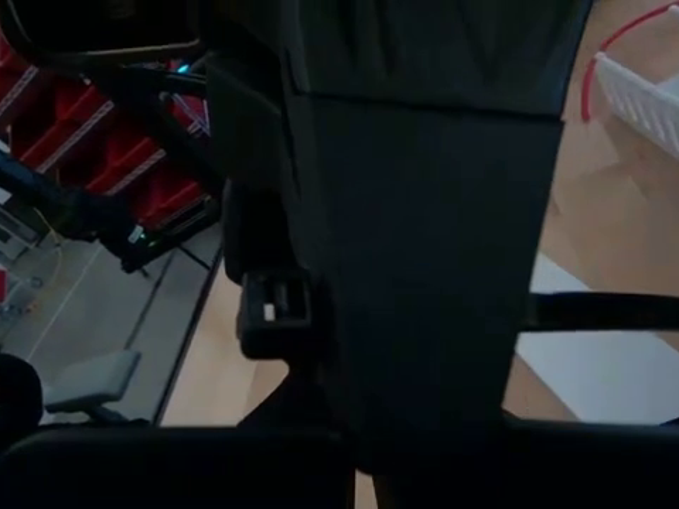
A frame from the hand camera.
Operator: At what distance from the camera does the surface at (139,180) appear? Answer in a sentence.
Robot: From the look of it, the surface at (139,180) is 91.5 inches from the camera.
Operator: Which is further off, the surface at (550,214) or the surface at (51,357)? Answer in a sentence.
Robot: Comparing the surface at (550,214) with the surface at (51,357), the object at greater depth is the surface at (51,357).
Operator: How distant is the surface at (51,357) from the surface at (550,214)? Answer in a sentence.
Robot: The direct distance between the surface at (550,214) and the surface at (51,357) works out to 136.8 inches.
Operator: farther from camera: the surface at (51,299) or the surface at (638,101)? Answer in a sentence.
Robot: Comparing the surface at (638,101) and the surface at (51,299), the more distant object is the surface at (51,299).
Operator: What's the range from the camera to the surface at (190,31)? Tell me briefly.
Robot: The surface at (190,31) sits 4.0 inches from the camera.
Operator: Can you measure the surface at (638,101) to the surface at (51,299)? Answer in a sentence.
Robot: The distance separating the surface at (638,101) and the surface at (51,299) is roughly 161.6 inches.
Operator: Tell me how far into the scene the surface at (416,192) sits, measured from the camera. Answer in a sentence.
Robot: The range from the camera to the surface at (416,192) is 2.0 inches.
